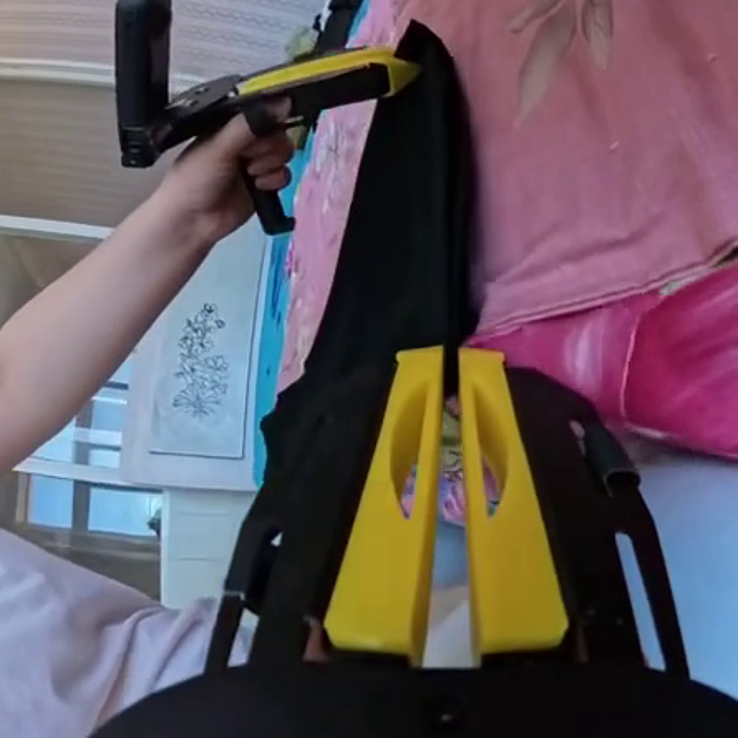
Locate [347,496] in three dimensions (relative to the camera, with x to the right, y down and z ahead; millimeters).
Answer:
(-4, 22, 80)

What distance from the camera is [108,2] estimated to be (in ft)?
5.390

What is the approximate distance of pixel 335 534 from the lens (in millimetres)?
74

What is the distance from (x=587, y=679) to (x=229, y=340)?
1983 millimetres

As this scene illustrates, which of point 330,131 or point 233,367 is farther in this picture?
point 233,367

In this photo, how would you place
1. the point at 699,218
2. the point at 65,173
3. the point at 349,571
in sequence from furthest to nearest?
the point at 65,173 → the point at 699,218 → the point at 349,571

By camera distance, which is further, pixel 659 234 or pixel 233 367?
pixel 233 367

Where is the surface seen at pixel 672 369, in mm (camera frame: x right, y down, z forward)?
(100, 1, 133)

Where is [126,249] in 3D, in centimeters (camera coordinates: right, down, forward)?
(-18.8, -8.8, 33.0)

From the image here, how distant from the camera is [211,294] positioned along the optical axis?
1.947 meters

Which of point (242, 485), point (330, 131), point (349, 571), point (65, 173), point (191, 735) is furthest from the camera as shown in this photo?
point (65, 173)

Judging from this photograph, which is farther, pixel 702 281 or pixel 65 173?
pixel 65 173

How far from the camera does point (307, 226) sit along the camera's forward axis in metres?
1.041

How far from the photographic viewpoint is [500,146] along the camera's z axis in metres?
0.227

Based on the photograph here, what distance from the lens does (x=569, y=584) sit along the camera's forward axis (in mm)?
61

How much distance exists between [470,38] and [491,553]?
340 millimetres

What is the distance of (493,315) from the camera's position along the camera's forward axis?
0.750ft

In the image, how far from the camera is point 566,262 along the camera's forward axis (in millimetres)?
184

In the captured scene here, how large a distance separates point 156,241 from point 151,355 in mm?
1689

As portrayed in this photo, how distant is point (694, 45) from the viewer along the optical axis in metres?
0.108

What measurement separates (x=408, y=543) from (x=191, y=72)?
2.836 metres

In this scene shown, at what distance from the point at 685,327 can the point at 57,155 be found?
334.2 centimetres

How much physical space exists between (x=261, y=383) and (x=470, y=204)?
5.508 ft
